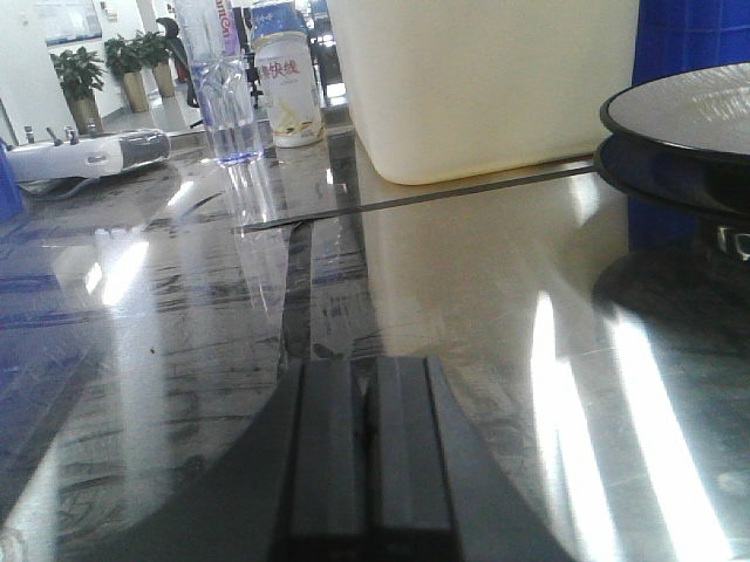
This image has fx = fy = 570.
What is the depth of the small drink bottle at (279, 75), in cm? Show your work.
True size ≈ 6.3 cm
Edge pixels: (261, 79), (314, 68)
Apparent size = √((314 - 261)² + (79 - 68)²) = 54 px
Distance from the camera = focal length × true size / apparent size = 570 × 6.3 / 54 = 66.5 cm
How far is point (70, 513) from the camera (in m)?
0.213
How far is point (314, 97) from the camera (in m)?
0.693
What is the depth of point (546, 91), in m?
0.462
